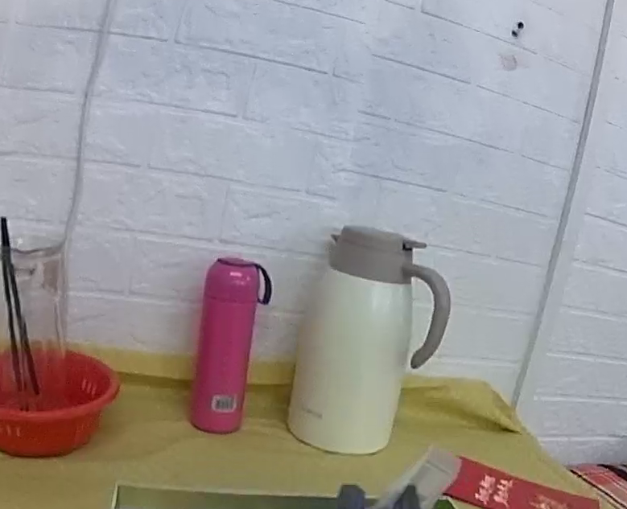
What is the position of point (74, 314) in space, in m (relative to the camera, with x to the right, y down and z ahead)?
(-0.291, 0.063, 0.686)

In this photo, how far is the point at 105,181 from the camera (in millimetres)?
669

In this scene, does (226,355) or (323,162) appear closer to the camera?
(226,355)

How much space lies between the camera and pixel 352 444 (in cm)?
68.1

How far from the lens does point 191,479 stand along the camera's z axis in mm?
564

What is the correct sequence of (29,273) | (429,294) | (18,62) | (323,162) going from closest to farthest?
(29,273) < (18,62) < (323,162) < (429,294)

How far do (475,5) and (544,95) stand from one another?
0.17m

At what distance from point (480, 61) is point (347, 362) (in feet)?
1.43

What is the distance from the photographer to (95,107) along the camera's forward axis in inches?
25.54

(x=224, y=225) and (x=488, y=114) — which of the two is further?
(x=488, y=114)

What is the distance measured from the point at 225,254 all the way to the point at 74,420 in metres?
0.28

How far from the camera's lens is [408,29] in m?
0.73

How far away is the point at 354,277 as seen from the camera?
26.29 inches

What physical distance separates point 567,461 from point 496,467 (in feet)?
1.15

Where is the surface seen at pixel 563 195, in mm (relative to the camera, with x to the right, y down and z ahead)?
(366, -96, 838)

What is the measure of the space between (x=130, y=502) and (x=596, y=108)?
2.630ft

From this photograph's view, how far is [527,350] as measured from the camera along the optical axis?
2.864 ft

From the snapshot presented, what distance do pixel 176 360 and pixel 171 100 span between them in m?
0.31

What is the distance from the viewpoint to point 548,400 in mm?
902

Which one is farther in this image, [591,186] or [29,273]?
[591,186]

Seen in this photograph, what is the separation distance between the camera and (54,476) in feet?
1.67

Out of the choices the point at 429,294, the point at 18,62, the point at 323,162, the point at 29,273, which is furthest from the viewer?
the point at 429,294

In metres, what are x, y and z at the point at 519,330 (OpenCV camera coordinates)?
(0.310, 0.110, 0.864)
